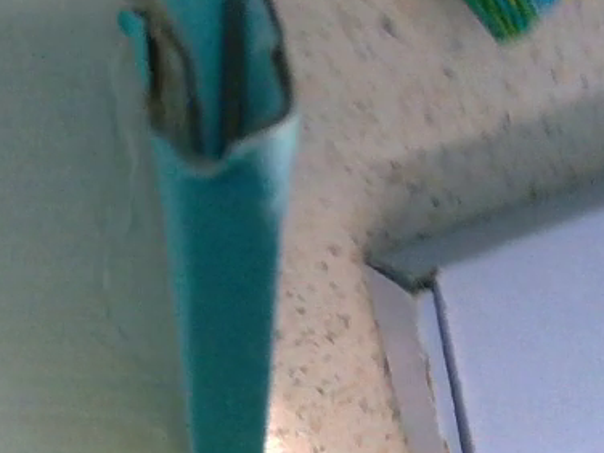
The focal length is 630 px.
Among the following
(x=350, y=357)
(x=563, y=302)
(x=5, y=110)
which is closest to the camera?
(x=5, y=110)

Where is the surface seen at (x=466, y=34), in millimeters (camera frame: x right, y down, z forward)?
(41, -49, 171)

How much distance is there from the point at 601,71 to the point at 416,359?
0.098 meters

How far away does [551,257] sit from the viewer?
0.494ft

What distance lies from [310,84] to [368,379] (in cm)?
8.2

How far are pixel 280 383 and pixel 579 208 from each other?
8.6 centimetres

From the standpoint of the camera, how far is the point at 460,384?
148mm

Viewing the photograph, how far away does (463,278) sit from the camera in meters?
0.143

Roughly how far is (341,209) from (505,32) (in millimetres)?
56

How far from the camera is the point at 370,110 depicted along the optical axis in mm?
166

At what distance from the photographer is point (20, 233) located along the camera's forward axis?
14.0 centimetres

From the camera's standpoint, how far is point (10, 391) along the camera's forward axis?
14.8 cm

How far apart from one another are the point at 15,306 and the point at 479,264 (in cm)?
10.8

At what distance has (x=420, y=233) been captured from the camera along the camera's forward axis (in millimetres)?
176

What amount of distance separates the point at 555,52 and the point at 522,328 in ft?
0.252

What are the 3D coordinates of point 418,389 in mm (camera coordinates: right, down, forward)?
(28, 39, 154)

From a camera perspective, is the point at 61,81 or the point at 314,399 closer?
the point at 61,81

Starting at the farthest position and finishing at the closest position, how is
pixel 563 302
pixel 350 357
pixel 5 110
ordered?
1. pixel 350 357
2. pixel 563 302
3. pixel 5 110

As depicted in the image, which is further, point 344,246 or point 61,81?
point 344,246

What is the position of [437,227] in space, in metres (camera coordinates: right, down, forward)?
(0.036, 0.001, 0.177)

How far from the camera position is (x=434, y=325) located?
0.144 metres

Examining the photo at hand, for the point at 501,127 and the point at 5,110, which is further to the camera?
the point at 501,127

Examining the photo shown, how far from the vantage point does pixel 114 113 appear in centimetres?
14.0
